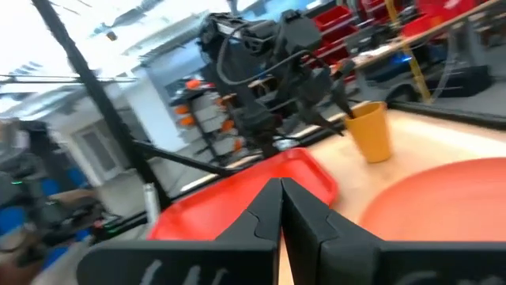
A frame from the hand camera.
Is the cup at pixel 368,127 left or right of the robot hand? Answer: Right
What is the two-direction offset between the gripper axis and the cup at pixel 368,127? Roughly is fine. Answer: 196 mm right, 79 mm down
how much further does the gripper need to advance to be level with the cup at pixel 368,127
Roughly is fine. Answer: 349 mm
